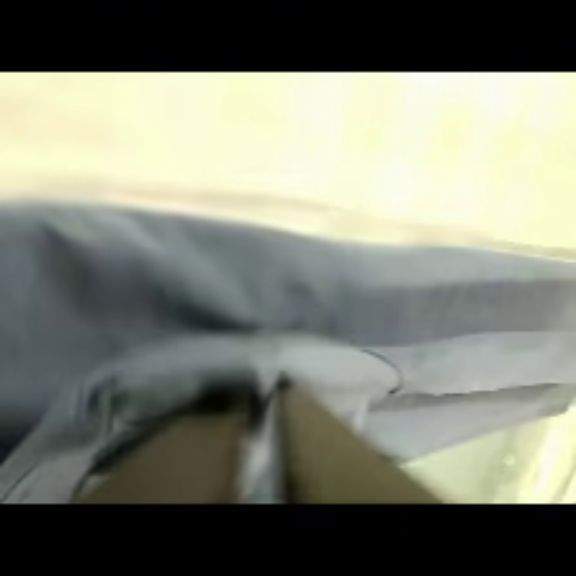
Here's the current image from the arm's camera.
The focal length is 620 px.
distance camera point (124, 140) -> 21.2 centimeters
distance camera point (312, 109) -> 26.9 centimeters
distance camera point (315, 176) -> 28.4 centimeters
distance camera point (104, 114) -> 20.4 centimeters
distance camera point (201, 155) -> 23.6 centimeters
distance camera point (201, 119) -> 23.1 centimeters
